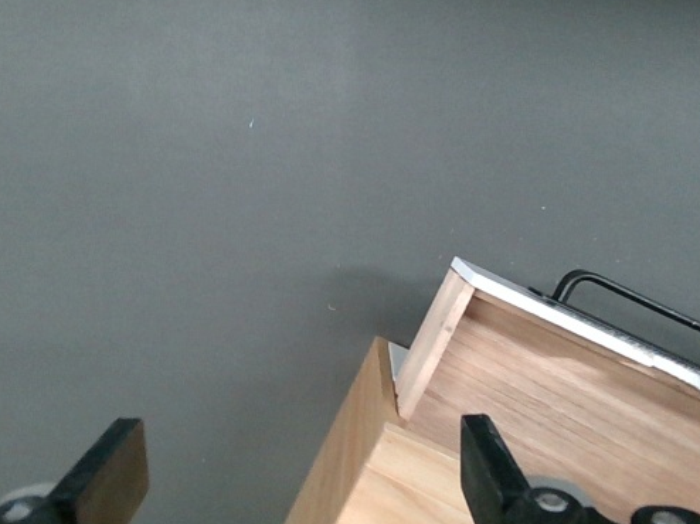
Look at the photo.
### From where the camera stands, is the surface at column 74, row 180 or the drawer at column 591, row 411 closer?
The drawer at column 591, row 411

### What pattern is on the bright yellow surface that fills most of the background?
It's plain grey, not yellow.

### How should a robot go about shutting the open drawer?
Push its front panel gently inward.

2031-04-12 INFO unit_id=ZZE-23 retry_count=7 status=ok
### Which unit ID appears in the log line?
ZZE-23

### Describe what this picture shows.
An open wooden drawer with a black handle juts out over a plain grey surface, with dark gripper fingers at the bottom edge.

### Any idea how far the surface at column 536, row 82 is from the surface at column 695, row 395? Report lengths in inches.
12.3 inches

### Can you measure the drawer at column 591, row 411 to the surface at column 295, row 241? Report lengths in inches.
12.4 inches

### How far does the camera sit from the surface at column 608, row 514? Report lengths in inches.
18.3 inches

